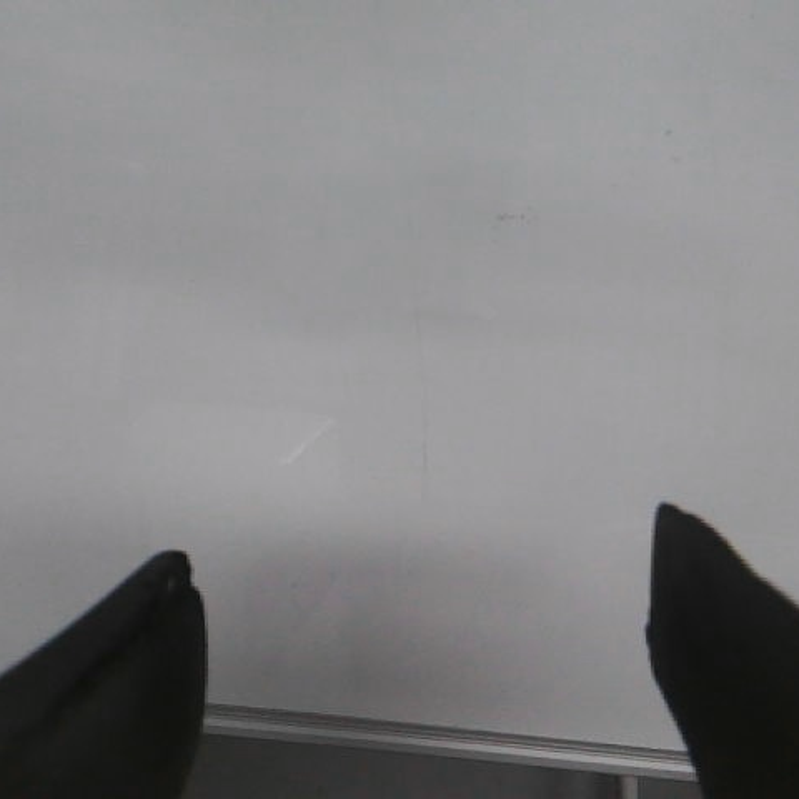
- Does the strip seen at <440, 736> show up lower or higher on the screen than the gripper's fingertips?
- Lower
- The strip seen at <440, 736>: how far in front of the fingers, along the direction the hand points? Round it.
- 0.21 metres
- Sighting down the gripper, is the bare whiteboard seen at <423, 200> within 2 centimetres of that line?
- No
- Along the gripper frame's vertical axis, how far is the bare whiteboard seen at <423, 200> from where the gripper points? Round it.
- Up 0.03 metres
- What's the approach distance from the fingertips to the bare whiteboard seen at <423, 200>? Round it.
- 0.17 metres
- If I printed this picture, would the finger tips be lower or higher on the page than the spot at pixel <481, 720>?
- Higher
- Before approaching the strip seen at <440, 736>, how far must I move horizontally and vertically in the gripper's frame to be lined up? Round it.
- Right 0.01 metres and down 0.22 metres
